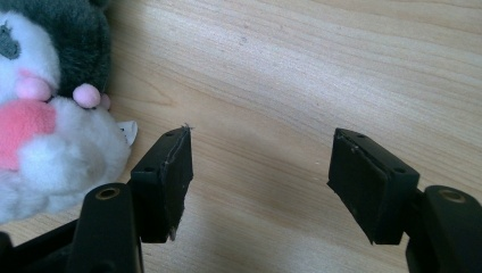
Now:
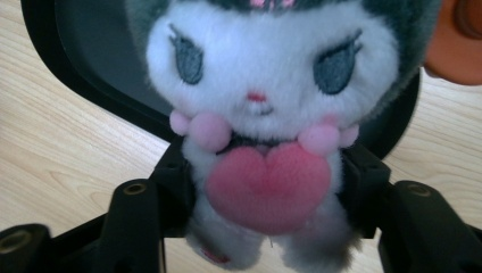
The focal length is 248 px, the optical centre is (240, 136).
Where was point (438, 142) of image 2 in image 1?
out of view
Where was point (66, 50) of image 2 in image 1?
out of view
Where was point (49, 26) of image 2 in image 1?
out of view
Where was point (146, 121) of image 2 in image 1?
out of view
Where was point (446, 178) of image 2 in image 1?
out of view
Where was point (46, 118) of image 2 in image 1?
out of view
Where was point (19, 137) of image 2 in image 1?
out of view
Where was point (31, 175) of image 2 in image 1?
out of view
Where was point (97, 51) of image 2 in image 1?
out of view
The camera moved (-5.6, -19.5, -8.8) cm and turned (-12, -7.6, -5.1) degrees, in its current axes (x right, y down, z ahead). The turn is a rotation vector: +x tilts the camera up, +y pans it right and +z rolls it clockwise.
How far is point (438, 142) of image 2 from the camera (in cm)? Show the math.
In image 1: out of view, so can't triangulate
Estimated depth ≈ 18.6 cm
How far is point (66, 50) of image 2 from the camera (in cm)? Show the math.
In image 1: out of view, so can't triangulate
Estimated depth ≈ 21.2 cm
